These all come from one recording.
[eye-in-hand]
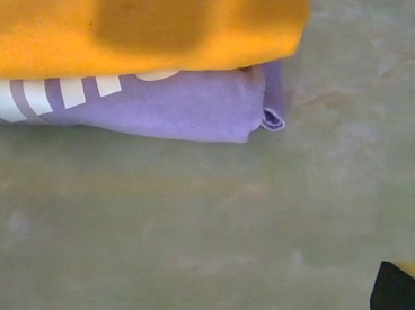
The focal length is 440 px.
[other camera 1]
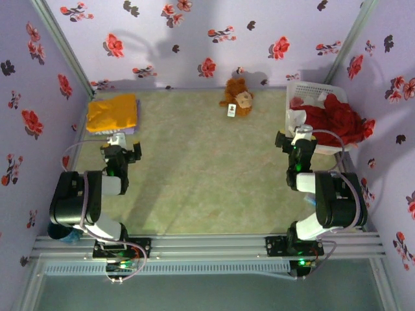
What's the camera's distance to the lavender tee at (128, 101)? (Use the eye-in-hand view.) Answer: 7.5 in
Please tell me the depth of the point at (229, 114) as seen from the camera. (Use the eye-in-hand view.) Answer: 7.4 in
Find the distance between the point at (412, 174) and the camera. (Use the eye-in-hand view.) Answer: 7.9 in
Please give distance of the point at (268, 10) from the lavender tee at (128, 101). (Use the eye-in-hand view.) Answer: 2.7 in
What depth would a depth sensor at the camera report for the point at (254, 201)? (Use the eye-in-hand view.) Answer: 7.6 in
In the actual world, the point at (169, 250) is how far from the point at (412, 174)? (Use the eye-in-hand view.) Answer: 4.3 in
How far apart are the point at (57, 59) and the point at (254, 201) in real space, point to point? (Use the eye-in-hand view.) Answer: 4.0 in
